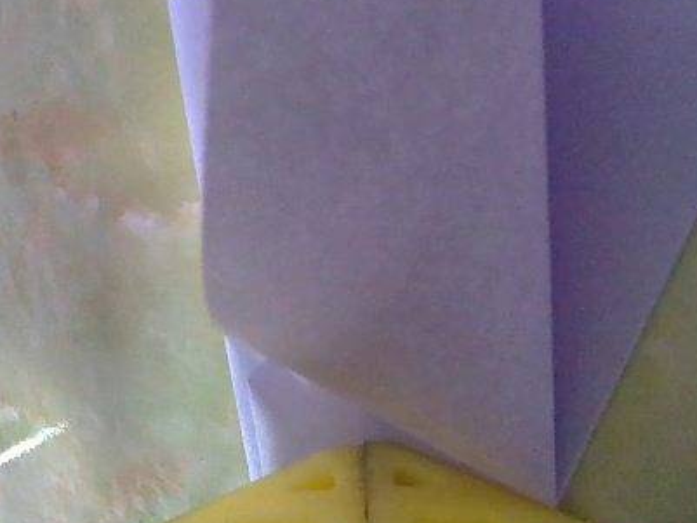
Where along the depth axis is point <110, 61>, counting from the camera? around 4.6 inches
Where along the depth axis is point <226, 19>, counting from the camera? around 2.7 inches
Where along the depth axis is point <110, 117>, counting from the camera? around 4.9 inches
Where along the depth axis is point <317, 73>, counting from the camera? around 2.5 inches
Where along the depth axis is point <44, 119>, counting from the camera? around 5.7 inches
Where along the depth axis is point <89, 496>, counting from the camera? around 8.0 inches
